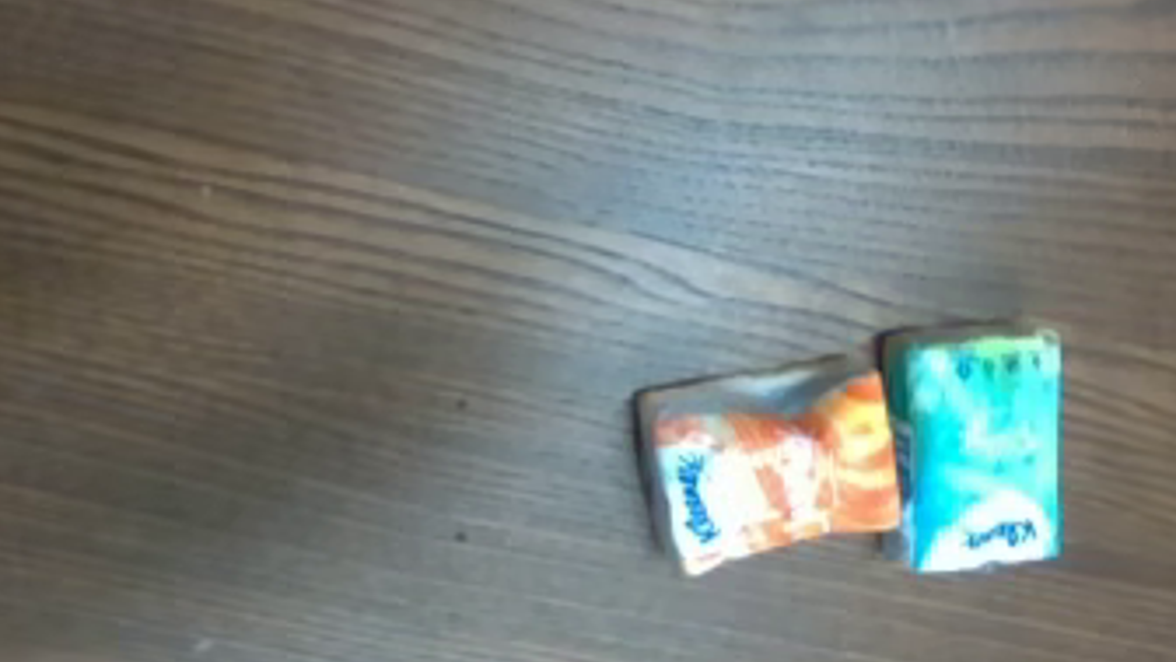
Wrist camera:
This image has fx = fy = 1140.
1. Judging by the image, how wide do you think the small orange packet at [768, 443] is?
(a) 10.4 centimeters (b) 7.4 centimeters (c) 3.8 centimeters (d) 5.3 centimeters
b
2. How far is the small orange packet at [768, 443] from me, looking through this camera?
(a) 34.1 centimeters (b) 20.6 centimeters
a
